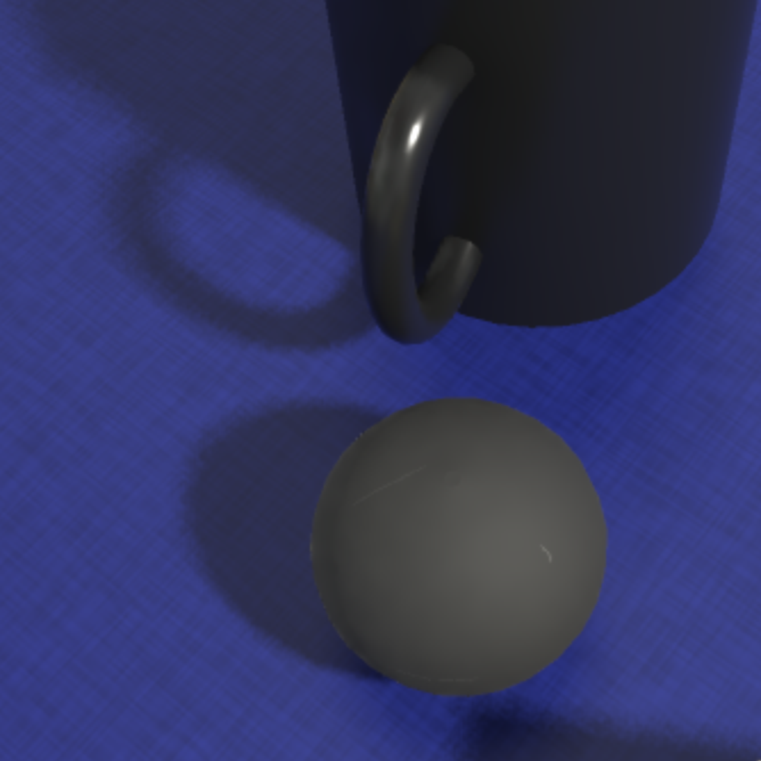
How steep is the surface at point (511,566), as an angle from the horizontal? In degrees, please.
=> 37
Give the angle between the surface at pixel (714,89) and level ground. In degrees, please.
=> 90
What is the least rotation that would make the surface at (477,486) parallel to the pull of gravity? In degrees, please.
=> 81
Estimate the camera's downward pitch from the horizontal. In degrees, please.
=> 59
